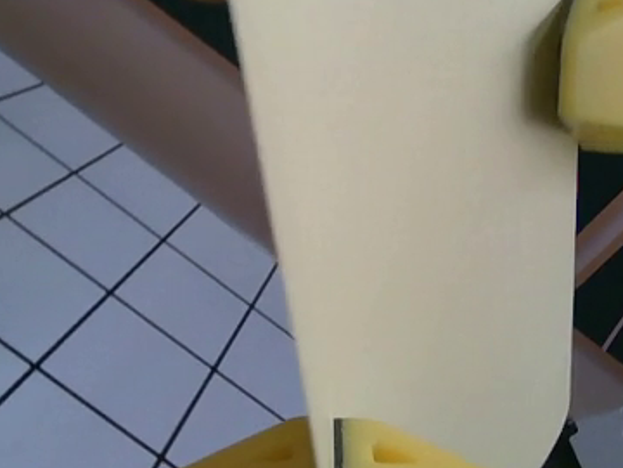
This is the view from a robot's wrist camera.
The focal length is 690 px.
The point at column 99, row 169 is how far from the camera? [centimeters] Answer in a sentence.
The point at column 99, row 169 has a depth from the camera of 64.5 cm.
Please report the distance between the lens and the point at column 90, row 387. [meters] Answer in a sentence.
In camera coordinates, the point at column 90, row 387 has a depth of 0.459 m.
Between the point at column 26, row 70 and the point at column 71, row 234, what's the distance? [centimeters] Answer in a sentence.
The Euclidean distance from the point at column 26, row 70 to the point at column 71, row 234 measures 23.6 cm.
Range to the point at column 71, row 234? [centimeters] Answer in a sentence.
The point at column 71, row 234 sits 55.6 cm from the camera.
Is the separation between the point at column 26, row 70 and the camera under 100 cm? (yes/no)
Yes.
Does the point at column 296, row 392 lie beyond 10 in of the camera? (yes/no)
Yes.
